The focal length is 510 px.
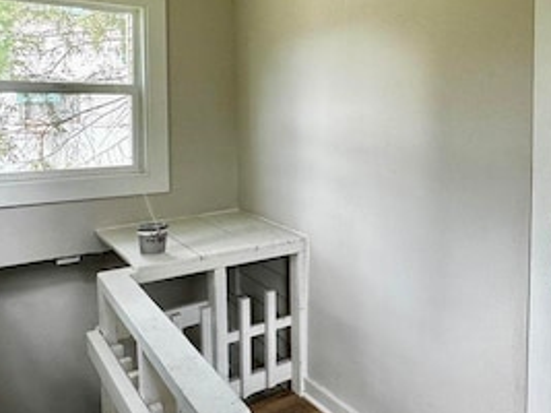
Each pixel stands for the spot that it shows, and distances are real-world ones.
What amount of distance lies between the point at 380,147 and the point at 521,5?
0.76 m

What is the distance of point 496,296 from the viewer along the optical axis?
56.1 inches

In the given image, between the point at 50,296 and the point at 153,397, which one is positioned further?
the point at 50,296

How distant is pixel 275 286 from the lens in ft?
8.87

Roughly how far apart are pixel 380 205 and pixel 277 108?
0.89 m

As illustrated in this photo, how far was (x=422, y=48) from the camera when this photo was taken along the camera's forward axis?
1.56 m

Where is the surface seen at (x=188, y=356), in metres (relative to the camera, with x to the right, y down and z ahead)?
(-0.16, 0.31, 1.28)

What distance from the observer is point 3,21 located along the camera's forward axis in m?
2.58

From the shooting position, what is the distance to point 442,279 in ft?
5.34

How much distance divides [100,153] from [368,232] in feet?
4.97

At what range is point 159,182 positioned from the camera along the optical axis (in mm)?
2916

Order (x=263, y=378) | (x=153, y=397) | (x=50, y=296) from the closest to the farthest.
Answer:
(x=153, y=397) < (x=263, y=378) < (x=50, y=296)

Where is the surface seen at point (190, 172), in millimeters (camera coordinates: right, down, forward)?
(-396, -207, 2966)

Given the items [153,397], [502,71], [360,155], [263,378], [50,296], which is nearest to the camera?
[502,71]

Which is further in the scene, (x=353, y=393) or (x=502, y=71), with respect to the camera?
(x=353, y=393)

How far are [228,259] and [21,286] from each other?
1173 millimetres

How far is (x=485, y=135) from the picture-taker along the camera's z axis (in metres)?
1.37

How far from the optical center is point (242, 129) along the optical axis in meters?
2.94

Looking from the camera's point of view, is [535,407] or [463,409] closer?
[535,407]

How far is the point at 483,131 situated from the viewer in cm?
137

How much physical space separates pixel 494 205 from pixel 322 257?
1.01 meters

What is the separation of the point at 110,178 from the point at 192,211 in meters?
0.43

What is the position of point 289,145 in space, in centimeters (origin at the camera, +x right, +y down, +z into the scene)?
(10, -30, 247)
